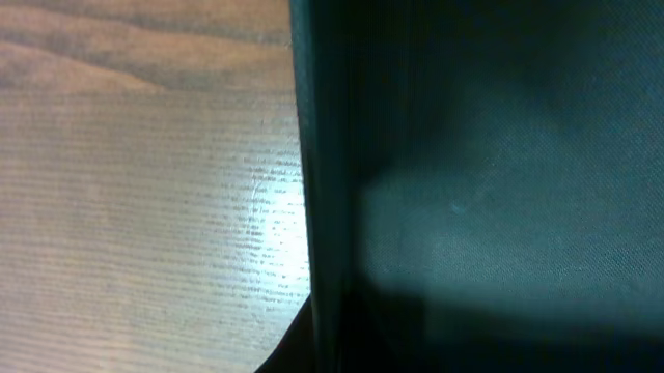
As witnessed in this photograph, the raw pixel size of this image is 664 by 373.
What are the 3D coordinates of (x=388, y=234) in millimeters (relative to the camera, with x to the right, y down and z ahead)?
(21, 18, 130)

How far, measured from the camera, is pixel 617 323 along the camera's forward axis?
5.04 inches

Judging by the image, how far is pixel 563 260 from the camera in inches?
4.86

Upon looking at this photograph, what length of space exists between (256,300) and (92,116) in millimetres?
103

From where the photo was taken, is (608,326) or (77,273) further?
(77,273)

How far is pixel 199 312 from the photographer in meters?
0.16

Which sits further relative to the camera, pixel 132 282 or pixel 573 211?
pixel 132 282

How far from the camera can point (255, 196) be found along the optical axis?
0.445 ft

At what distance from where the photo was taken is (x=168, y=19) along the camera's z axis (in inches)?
4.69

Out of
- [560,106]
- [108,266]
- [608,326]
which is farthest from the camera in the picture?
[108,266]

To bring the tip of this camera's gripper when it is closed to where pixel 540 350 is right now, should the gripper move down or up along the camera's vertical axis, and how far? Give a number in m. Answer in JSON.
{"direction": "down", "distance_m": 0.034}

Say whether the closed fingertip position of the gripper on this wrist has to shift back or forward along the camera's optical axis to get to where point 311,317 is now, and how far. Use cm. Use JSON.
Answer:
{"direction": "back", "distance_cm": 2.2}

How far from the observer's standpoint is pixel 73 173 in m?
0.15

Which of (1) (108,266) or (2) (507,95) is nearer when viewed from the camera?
(2) (507,95)

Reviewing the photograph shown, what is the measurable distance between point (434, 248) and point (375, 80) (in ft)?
0.22

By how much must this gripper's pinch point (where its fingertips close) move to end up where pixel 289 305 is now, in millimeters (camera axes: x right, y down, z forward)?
(-19, 19, 55)

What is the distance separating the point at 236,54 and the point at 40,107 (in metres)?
0.09

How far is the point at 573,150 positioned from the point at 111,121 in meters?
0.17

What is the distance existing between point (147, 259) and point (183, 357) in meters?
0.06

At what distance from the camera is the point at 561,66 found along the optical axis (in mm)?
104

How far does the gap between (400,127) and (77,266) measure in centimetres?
16.6

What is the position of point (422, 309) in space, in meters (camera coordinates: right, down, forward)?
(0.037, 0.051, 0.139)

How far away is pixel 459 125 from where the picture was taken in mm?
114

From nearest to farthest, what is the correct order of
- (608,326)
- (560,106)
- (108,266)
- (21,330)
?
(560,106)
(608,326)
(108,266)
(21,330)

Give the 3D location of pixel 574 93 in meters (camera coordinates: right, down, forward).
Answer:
(0.076, -0.029, 0.106)

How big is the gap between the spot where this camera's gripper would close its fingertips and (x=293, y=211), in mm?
49

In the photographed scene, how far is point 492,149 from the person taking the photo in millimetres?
115
